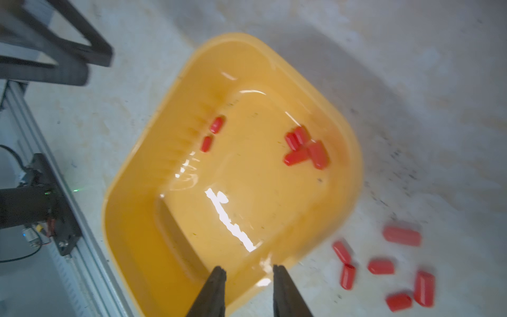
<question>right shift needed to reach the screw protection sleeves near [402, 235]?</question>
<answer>yes</answer>
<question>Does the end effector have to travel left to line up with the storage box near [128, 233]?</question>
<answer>yes</answer>
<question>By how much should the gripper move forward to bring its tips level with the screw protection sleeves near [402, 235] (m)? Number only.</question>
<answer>0.045</answer>
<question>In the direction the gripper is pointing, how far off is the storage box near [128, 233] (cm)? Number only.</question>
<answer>8.8</answer>
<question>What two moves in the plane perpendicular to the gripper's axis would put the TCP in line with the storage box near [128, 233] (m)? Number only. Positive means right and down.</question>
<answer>(-0.142, 0.067)</answer>
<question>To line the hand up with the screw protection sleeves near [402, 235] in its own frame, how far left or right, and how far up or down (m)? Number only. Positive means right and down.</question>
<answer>(0.123, 0.023)</answer>
